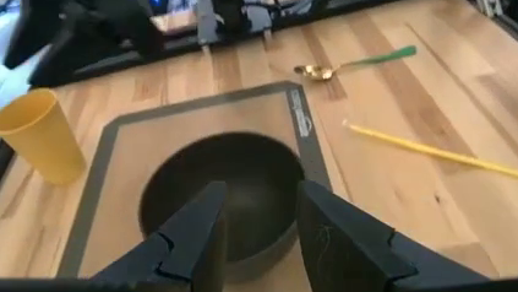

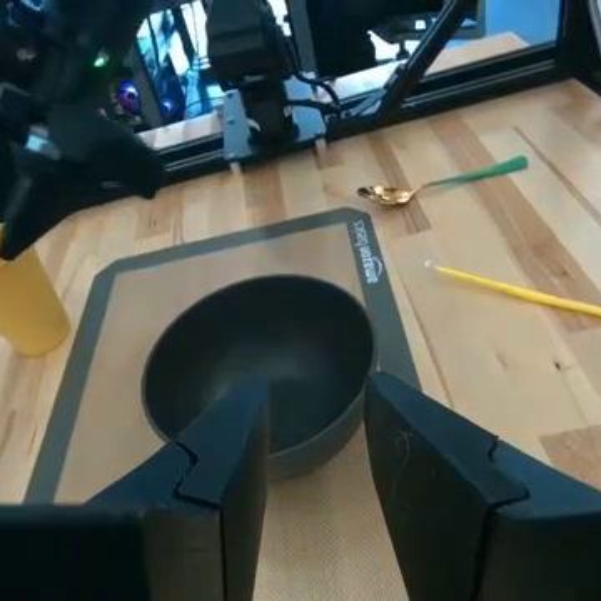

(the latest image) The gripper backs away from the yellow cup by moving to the right.
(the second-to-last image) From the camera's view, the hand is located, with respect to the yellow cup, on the right.
